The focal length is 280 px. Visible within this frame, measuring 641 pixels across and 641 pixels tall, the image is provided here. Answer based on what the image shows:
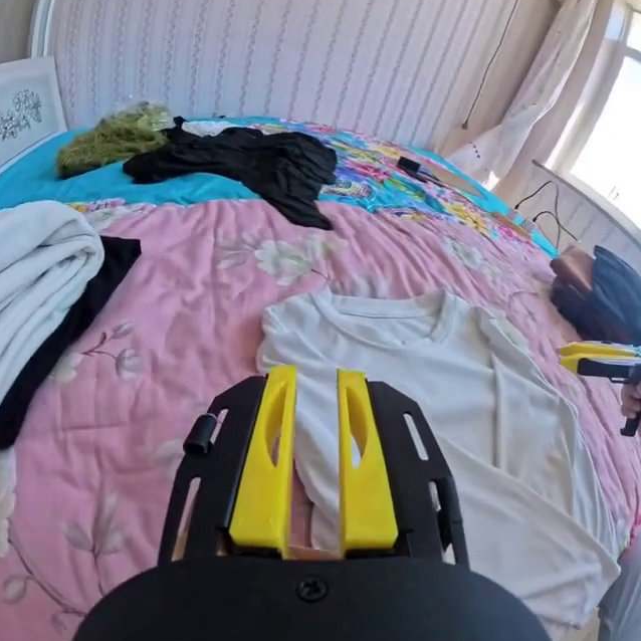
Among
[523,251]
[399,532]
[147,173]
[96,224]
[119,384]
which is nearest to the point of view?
[399,532]

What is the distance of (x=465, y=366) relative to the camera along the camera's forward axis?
1.360 ft

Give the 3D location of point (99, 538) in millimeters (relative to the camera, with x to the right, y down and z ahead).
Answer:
(-204, 185, 157)

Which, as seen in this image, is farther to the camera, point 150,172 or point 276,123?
point 276,123

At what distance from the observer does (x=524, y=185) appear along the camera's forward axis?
5.934 ft

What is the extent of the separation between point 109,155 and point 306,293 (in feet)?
3.040

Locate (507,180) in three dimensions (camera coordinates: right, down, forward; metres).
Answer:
(1.510, -1.210, 1.901)

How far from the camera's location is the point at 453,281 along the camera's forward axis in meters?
0.583

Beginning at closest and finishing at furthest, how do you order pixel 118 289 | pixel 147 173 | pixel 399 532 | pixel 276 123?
1. pixel 399 532
2. pixel 118 289
3. pixel 147 173
4. pixel 276 123

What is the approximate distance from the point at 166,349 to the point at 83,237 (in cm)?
19.7

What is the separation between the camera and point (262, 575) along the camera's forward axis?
0.132 ft

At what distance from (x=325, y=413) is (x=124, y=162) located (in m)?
1.006

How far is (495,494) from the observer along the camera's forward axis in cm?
25.4

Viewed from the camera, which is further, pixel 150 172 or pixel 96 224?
pixel 150 172

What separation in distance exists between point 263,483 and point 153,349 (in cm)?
30.2

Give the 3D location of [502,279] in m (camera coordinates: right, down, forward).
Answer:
(0.483, -0.123, 0.666)

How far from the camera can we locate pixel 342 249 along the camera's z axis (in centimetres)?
54.2

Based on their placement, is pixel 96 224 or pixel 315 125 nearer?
pixel 96 224

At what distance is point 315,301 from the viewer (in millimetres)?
399

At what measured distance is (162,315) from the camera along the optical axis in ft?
1.120

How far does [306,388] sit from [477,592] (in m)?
0.286

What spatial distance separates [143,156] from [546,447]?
1158 millimetres

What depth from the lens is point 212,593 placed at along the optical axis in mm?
35
